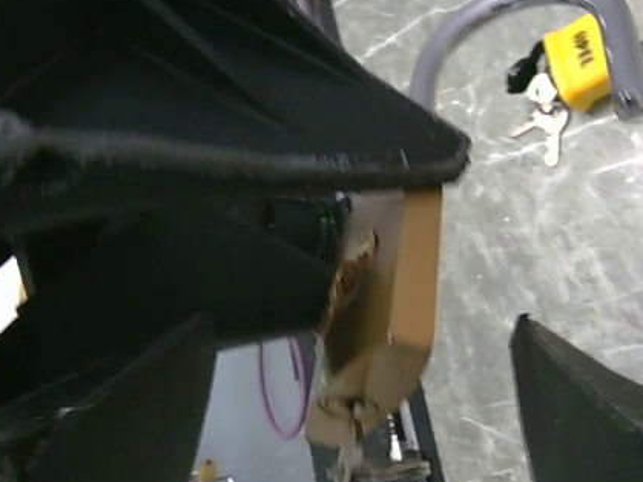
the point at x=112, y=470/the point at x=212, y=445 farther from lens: the point at x=212, y=445
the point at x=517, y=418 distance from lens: 36.6 centimetres
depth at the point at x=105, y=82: 11.4 centimetres
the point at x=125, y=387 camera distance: 10.1 centimetres
